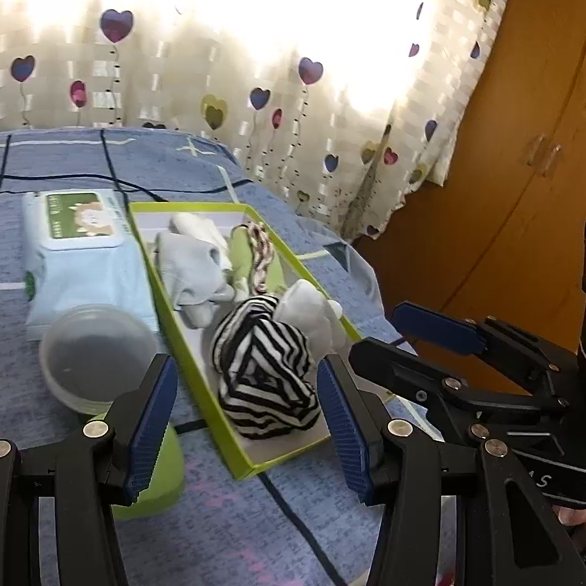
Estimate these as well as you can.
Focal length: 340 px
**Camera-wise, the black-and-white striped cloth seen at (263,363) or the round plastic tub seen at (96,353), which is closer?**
round plastic tub

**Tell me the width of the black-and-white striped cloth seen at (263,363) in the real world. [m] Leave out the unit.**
0.067

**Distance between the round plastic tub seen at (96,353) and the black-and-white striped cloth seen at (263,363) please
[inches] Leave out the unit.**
4.2

